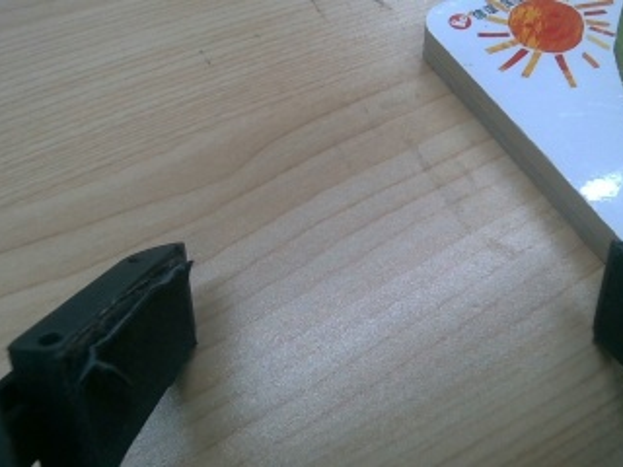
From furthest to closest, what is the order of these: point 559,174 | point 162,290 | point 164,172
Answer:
point 164,172, point 559,174, point 162,290

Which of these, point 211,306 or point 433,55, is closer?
point 211,306

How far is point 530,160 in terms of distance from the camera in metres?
0.107

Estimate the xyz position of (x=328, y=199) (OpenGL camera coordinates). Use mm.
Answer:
(5, 9, -114)

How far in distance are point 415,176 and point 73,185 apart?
0.315ft

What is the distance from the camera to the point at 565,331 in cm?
9.2

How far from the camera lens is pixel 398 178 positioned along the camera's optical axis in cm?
11.5

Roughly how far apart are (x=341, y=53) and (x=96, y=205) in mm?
87

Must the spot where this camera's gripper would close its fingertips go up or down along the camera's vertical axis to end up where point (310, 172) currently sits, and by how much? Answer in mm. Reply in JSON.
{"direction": "up", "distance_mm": 25}

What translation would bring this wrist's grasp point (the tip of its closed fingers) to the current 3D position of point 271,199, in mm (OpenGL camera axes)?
(-30, 17, -4)

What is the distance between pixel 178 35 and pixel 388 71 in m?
0.073

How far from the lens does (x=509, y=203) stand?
10.8 cm

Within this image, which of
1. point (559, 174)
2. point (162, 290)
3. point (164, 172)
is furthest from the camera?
point (164, 172)

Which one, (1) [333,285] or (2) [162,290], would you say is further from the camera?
(1) [333,285]

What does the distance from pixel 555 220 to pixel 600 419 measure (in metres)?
0.048

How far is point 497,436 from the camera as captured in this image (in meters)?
0.085

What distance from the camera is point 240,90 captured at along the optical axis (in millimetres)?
134

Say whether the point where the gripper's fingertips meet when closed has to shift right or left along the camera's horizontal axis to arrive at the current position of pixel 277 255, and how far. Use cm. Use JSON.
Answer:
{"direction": "left", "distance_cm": 2.8}

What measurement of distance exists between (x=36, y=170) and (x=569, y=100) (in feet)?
0.493

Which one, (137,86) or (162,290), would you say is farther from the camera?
(137,86)

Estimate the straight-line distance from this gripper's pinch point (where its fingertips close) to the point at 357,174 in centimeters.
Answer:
2.5

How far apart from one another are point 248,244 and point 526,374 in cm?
7.3

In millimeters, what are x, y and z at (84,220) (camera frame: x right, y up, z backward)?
(-61, 3, -119)

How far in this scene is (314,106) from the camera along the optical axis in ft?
0.423

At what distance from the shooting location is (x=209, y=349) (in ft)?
0.328

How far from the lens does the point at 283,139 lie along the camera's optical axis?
12.4 cm

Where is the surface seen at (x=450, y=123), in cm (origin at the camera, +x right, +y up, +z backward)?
(4.1, 3.2, -12.1)
